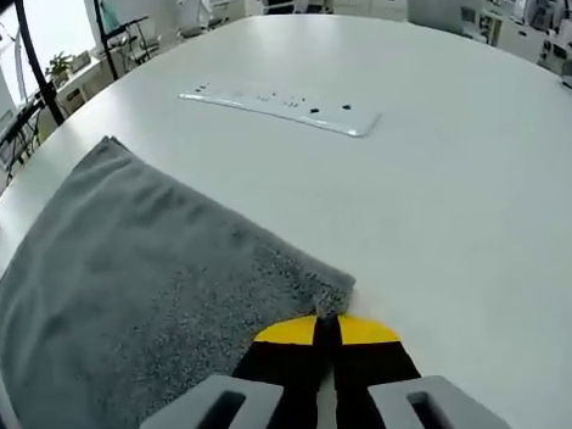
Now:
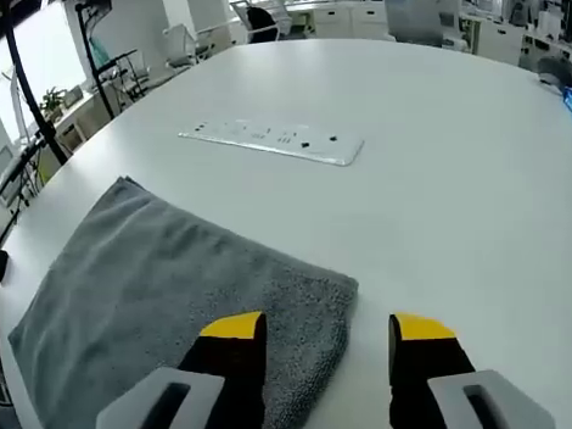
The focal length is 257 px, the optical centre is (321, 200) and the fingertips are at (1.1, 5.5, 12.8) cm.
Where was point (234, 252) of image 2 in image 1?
[210, 223]
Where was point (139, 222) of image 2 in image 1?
[115, 184]
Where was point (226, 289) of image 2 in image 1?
[196, 267]
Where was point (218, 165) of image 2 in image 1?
[213, 126]
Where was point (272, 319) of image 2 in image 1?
[246, 310]
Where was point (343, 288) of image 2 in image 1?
[334, 288]
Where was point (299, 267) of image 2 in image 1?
[287, 252]
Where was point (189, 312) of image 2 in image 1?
[151, 291]
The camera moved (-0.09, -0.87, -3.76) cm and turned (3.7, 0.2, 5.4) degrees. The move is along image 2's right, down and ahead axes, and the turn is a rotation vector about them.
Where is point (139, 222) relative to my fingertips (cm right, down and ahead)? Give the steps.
Match in image 1: (115, 184)
Lens distortion: too large to triangulate
Estimated depth ≈ 23.7 cm
Right of the camera ≈ -20.6 cm
Down from the camera ≈ 2.5 cm
From the fingertips = (right, down, depth) - fingertips = (-20.6, 2.5, 23.7) - (1.1, 5.5, 12.8) = (-21.7, -3.0, 10.9) cm
Would closing now pinch that exact spot? no
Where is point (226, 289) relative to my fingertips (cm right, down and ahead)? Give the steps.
Match in image 1: (196, 267)
Lens distortion: too large to triangulate
Estimated depth ≈ 17.9 cm
Right of the camera ≈ -7.2 cm
Down from the camera ≈ 6.8 cm
From the fingertips = (right, down, depth) - fingertips = (-7.2, 6.8, 17.9) - (1.1, 5.5, 12.8) = (-8.3, 1.3, 5.1) cm
Would closing now pinch that exact spot? no
